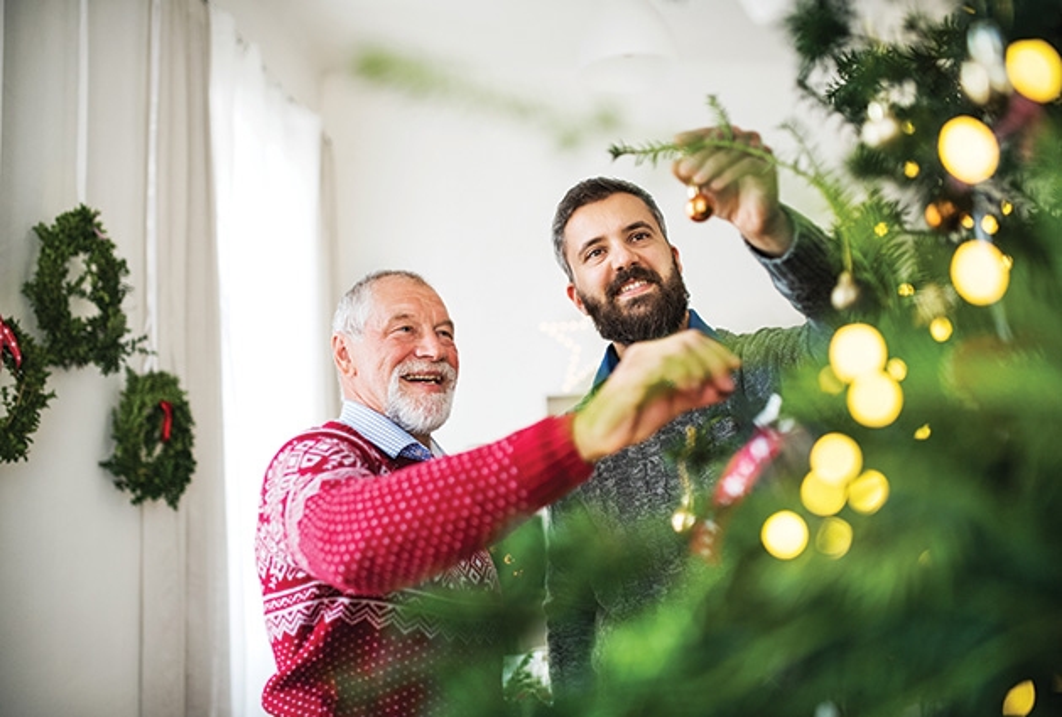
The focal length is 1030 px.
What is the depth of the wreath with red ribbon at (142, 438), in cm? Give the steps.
Opposite edges: (150, 370), (149, 501)
Real size ≈ 36.0 cm
Apparent size = sqrt((150 - 149)^2 + (501 - 370)^2) = 131 px
Distance from the camera = focal length * real size / apparent size = 1030 * 36.0 / 131 = 283.1 cm
